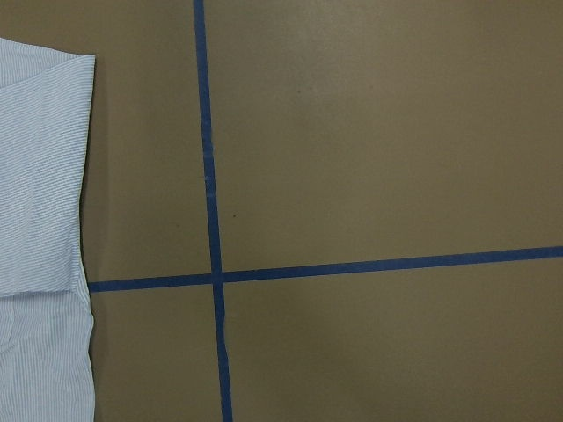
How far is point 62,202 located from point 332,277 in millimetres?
259

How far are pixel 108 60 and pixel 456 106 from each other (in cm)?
33.1

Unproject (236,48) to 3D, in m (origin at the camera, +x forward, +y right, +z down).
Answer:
(0.383, -0.044, -0.152)

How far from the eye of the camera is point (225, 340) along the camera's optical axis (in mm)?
383

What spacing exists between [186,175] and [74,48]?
6.49 inches

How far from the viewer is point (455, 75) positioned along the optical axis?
0.375 meters

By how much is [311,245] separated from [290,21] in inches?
8.32

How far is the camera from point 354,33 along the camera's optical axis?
0.379 m

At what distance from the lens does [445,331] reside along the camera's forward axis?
0.375 meters

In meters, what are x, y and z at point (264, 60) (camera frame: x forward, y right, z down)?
(0.382, -0.017, -0.141)

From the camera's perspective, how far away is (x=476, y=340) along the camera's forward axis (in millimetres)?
374

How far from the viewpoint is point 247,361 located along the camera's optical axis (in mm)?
382

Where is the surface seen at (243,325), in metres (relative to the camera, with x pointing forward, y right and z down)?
(0.382, -0.037, 0.109)

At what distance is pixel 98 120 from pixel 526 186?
1.329 ft

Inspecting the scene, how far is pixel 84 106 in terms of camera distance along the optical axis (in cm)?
38.1

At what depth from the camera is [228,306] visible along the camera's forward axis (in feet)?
1.256

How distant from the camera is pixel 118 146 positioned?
389mm

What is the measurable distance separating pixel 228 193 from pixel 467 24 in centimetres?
27.2
